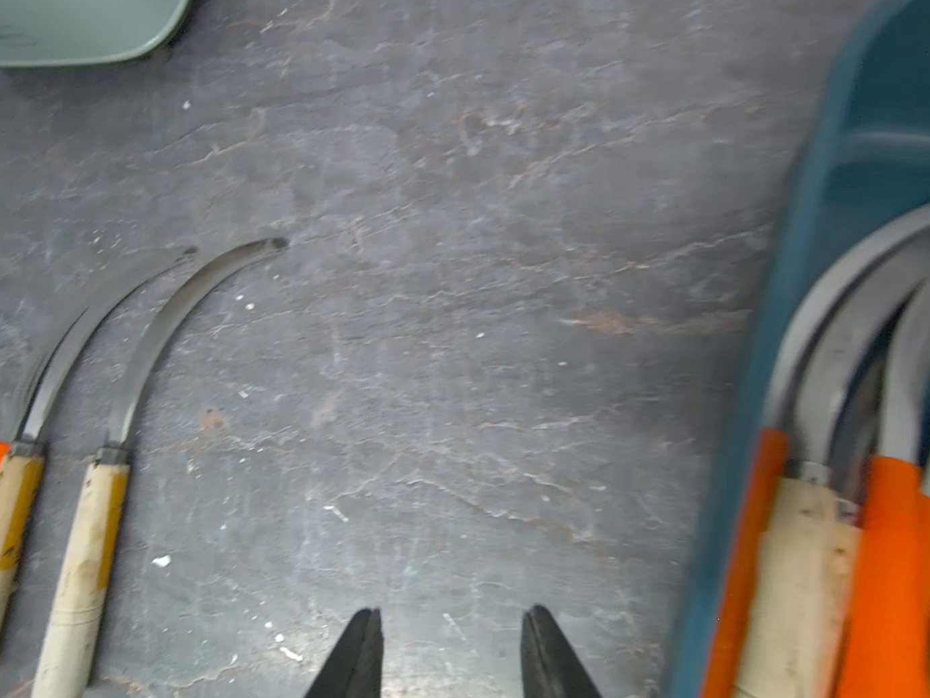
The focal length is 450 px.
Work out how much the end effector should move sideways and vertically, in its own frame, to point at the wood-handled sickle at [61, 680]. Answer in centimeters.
Left by 21.9 cm and down by 16.7 cm.
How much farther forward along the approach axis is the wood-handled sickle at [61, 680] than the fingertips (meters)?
0.090 m.
